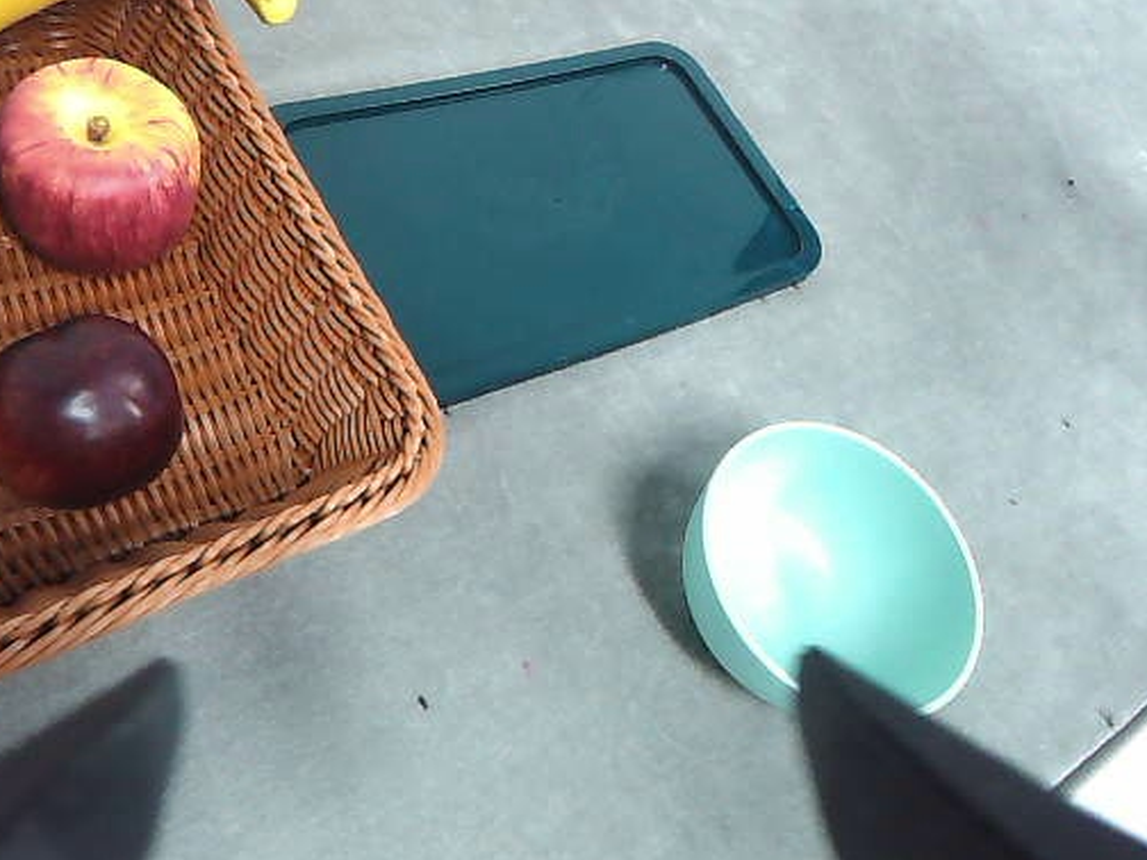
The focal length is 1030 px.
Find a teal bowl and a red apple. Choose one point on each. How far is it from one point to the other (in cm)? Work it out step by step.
Teal bowl: at (834, 560), depth ≈ 45.8 cm
Red apple: at (96, 160), depth ≈ 34.5 cm
Offset across the image ≈ 31.9 cm
Depth offset = 45.8 - 34.5 = 11.3 cm
Total distance = sqrt(offset across the image^2 + depth offset^2) = sqrt(31.9^2 + 11.3^2) = 33.8 cm
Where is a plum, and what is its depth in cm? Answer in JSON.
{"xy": [80, 410], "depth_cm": 30.8}
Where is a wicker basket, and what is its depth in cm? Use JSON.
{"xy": [319, 374], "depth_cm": 38.2}
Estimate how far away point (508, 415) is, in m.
0.44
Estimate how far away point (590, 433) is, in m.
0.45
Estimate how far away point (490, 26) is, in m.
0.55
